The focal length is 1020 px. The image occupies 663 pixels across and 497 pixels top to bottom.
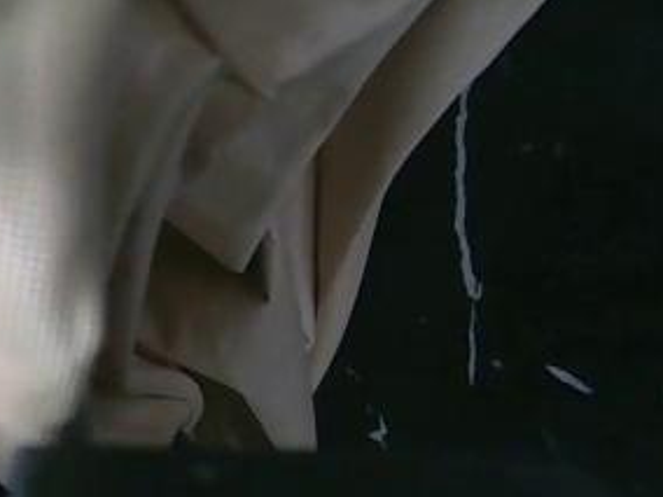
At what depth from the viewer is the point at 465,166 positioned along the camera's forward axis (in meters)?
0.104

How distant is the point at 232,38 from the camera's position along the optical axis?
7.3cm

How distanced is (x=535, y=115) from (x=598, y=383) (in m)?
0.027

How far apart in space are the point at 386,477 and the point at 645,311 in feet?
0.226

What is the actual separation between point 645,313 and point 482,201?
0.017 m

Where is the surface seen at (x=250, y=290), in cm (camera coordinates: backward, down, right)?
(-9.3, 0.4, -0.7)

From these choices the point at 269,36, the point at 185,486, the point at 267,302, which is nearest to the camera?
the point at 185,486

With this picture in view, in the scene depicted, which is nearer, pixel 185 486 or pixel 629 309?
pixel 185 486

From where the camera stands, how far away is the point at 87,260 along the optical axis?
0.226ft

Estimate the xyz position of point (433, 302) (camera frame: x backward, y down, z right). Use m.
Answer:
(-0.112, 0.006, 0.010)

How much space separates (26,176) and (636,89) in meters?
0.053

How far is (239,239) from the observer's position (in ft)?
0.287

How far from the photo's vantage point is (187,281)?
88mm

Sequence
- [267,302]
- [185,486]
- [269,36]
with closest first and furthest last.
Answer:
[185,486]
[269,36]
[267,302]

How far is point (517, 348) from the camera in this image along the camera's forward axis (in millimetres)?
109

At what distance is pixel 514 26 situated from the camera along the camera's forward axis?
0.092m

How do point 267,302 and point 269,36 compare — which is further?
point 267,302

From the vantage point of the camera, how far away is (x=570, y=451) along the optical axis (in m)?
0.110

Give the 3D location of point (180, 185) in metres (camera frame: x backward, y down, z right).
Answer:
(-0.080, -0.005, -0.012)

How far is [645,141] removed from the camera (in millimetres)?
93

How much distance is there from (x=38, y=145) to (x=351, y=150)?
3.9cm

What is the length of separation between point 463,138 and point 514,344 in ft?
0.071

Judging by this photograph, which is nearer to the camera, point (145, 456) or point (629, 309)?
point (145, 456)
